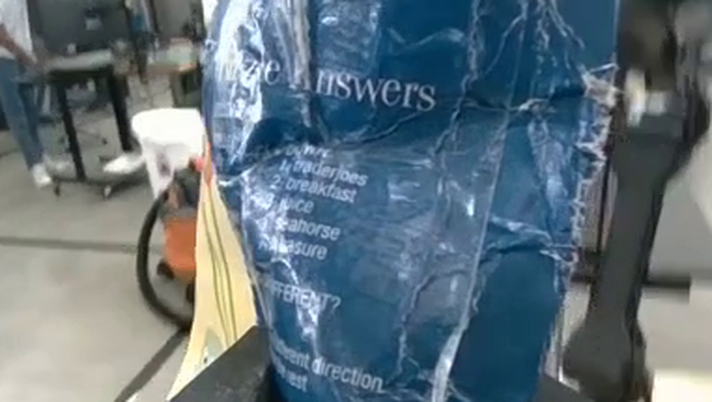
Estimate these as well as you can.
Question: What is the distance between point (490, 202) and the crumpled box located at (423, 223), measured point to point (m)?
Answer: Roughly 0.008 m.

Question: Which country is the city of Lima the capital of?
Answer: Peru

Question: how far is it point (64, 217) to point (490, 10)
Give it in m.
Answer: ~4.586 m

Question: Checking: how far is the crumpled box located at (423, 223) from my camera right now (m)?
Answer: It's about 0.069 m away.

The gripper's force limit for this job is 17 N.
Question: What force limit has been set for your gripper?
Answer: The gripper's force limit is 17 N.

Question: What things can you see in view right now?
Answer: I can see a crinkled blue package, dark gripper parts, an orange and black object with a hose, a white container, tables and part of a person.

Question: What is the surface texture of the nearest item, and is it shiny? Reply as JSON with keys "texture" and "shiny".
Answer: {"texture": "wrinkled", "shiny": true}

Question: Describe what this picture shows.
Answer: A creased blue package with white printed text is seen up close, with a workshop-like room and a grey floor behind it.

